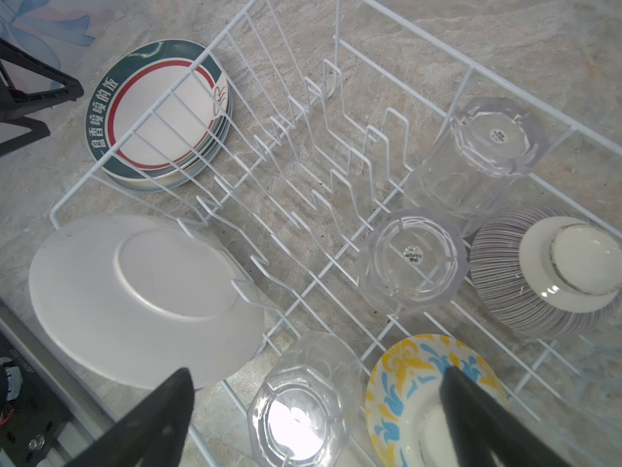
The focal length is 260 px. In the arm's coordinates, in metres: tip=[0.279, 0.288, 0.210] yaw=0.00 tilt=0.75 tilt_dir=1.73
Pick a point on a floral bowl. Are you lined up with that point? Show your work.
Floral bowl: pixel (400, 376)
Spot straight below the gripper: (342, 336)
Error right in the picture ≈ 0.050 m
Error up in the picture ≈ -0.023 m
Picture right, in the arm's axes = (cos(yaw), sin(yaw)) = (cos(0.00), sin(0.00)) = (1.000, 0.000)
Picture up, in the arm's axes = (-sin(yaw), cos(yaw)) = (0.000, 1.000)
Move = error right × picture right + error up × picture up = 0.050 × (1.000, 0.000) + (-0.023) × (0.000, 1.000) = (0.050, -0.023) m
New position = tip + move = (0.279, 0.288) + (0.050, -0.023) = (0.329, 0.265) m
Length of the move = √(0.050² + (-0.023)²) = 0.055 m
Lined up (within 0.02 m)? 0.055 ≥ 0.02, so no
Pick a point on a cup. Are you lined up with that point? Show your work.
Cup: pixel (303, 404)
Spot straight below the gripper: (342, 336)
Error right in the picture ≈ -0.019 m
Error up in the picture ≈ -0.029 m
Picture right, in the arm's axes = (cos(yaw), sin(yaw)) = (cos(0.00), sin(0.00)) = (1.000, 0.000)
Picture up, in the arm's axes = (-sin(yaw), cos(yaw)) = (0.000, 1.000)
Move = error right × picture right + error up × picture up = -0.019 × (1.000, 0.000) + (-0.029) × (0.000, 1.000) = (-0.019, -0.029) m
New position = tip + move = (0.279, 0.288) + (-0.019, -0.029) = (0.260, 0.259) m
Length of the move = √((-0.019)² + (-0.029)²) = 0.035 m
Lined up (within 0.02 m)? 0.035 ≥ 0.02, so no
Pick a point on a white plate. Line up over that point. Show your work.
White plate: pixel (137, 291)
Spot straight below the gripper: (342, 336)
Error right in the picture ≈ -0.132 m
Error up in the picture ≈ 0.037 m
Picture right, in the arm's axes = (cos(yaw), sin(yaw)) = (cos(0.00), sin(0.00)) = (1.000, 0.000)
Picture up, in the arm's axes = (-sin(yaw), cos(yaw)) = (0.000, 1.000)
Move = error right × picture right + error up × picture up = -0.132 × (1.000, 0.000) + 0.037 × (0.000, 1.000) = (-0.132, 0.037) m
New position = tip + move = (0.279, 0.288) + (-0.132, 0.037) = (0.147, 0.325) m
Length of the move = √((-0.132)² + 0.037²) = 0.137 m
Already lined up (within 0.02 m)? 0.137 ≥ 0.02, so no
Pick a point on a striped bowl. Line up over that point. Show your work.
Striped bowl: pixel (549, 278)
Spot straight below the gripper: (342, 336)
Error right in the picture ≈ 0.161 m
Error up in the picture ≈ 0.044 m
Picture right, in the arm's axes = (cos(yaw), sin(yaw)) = (cos(0.00), sin(0.00)) = (1.000, 0.000)
Picture up, in the arm's axes = (-sin(yaw), cos(yaw)) = (0.000, 1.000)
Move = error right × picture right + error up × picture up = 0.161 × (1.000, 0.000) + 0.044 × (0.000, 1.000) = (0.161, 0.044) m
New position = tip + move = (0.279, 0.288) + (0.161, 0.044) = (0.440, 0.332) m
Length of the move = √(0.161² + 0.044²) = 0.167 m
Already lined up (within 0.02 m)? 0.167 ≥ 0.02, so no
